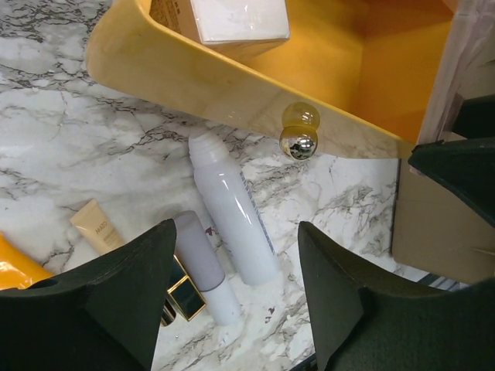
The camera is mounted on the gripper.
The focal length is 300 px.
**After rotating the frame by 180°, which direction from the white tube at column 219, row 178, left or right, would you look to find the soft orange tube at column 21, row 272?**
right

**If you crop this photo from the top edge downward, is the white tube at column 219, row 178 the last of the two to be cut away, compared with the soft orange tube at column 21, row 272?**
no

**If I want a cropped picture showing the soft orange tube at column 21, row 272 without the white tube at column 219, row 178, should I cut from the right or left side?**
right

